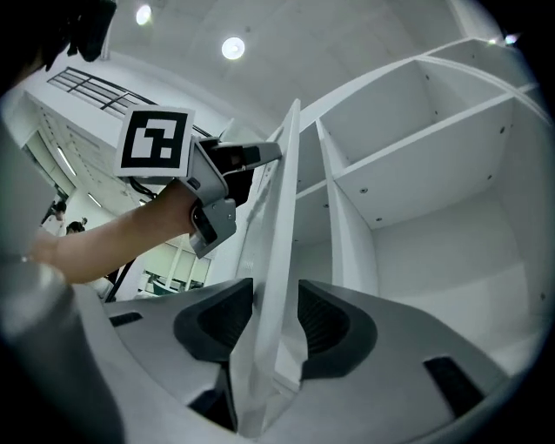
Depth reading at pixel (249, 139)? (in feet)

10.6 ft

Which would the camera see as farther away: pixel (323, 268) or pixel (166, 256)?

pixel (166, 256)

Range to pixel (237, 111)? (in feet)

8.4 ft

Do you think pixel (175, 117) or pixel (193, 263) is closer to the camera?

pixel (175, 117)

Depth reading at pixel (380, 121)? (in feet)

1.0 ft

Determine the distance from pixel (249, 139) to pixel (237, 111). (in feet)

2.7 ft

